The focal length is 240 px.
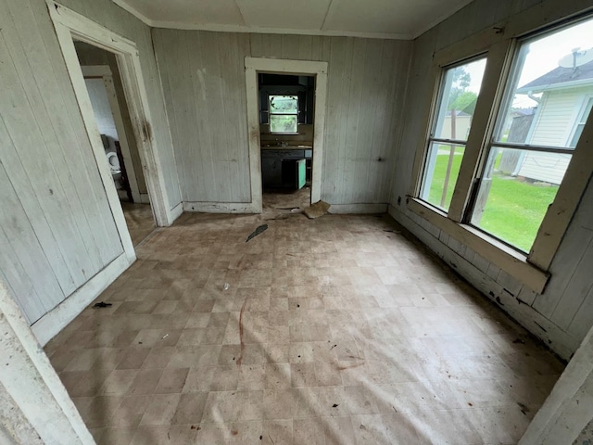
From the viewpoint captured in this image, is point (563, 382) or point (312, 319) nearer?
point (563, 382)

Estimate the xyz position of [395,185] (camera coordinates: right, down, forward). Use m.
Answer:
(1.55, -0.57, 3.74)

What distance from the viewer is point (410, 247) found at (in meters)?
2.86

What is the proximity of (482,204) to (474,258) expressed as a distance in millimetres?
506

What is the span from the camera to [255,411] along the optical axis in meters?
1.23

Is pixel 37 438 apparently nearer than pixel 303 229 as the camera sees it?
Yes

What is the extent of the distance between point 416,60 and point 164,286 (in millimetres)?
3990

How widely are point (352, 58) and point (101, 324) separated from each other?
398 cm

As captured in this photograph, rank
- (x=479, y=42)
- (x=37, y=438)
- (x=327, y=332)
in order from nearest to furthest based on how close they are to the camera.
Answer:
(x=37, y=438), (x=327, y=332), (x=479, y=42)

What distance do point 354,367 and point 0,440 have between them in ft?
4.67

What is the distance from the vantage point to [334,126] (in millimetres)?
3533

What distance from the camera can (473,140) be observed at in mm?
2152

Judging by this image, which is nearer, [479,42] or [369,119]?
[479,42]

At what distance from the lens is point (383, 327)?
1735 mm

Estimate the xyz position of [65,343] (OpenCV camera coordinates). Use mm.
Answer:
(-1535, 803, 1583)

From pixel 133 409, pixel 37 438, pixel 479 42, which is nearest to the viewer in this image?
pixel 37 438

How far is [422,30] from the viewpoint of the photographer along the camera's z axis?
2.93m

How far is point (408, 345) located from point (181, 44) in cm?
409

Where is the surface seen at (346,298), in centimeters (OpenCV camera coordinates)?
(42, 64, 203)

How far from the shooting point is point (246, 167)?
3.63m

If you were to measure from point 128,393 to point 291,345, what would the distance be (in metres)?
0.93

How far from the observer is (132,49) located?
8.53ft

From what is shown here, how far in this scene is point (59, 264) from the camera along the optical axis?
5.55ft
